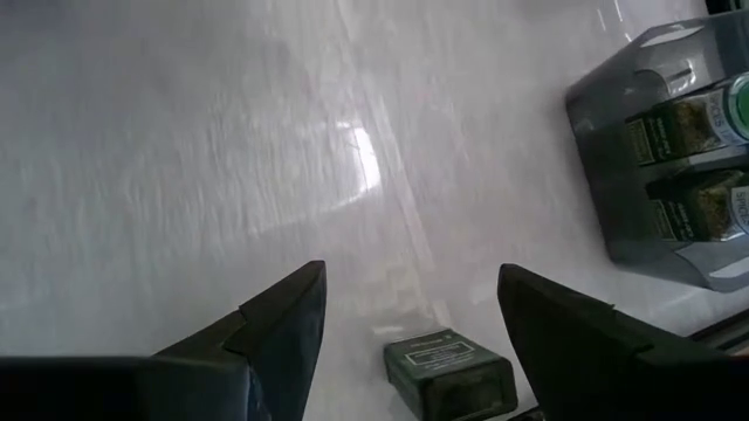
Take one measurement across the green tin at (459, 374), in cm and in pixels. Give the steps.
Physical span ≈ 7.4 cm
Edge pixels: (396, 389), (510, 363)
Apparent span = √((510 − 396)² + (389 − 363)²) = 117 px
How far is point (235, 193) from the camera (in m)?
0.27
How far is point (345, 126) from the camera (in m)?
0.29
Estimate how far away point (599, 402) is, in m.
0.07
